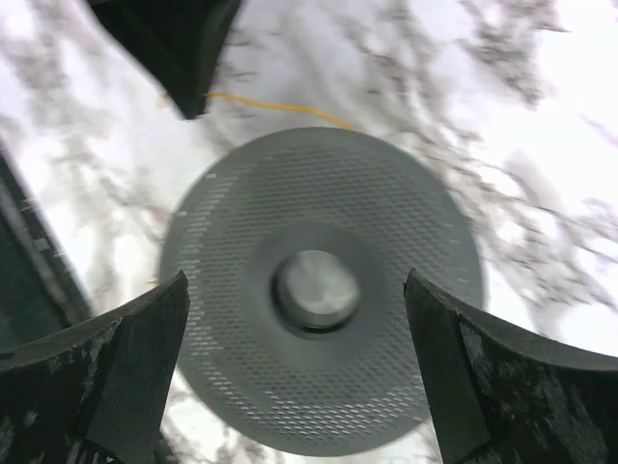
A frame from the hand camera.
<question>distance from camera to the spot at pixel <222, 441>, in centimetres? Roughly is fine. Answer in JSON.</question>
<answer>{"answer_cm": 31}</answer>
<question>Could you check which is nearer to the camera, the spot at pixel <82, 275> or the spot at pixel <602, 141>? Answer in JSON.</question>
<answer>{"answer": "spot at pixel <602, 141>"}</answer>
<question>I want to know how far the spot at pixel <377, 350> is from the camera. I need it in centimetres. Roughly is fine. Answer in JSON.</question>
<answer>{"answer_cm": 22}</answer>
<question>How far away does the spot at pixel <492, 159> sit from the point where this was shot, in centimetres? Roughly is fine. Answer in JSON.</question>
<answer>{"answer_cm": 27}</answer>
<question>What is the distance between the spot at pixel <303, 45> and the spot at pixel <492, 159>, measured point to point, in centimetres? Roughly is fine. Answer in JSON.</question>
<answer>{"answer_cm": 16}</answer>
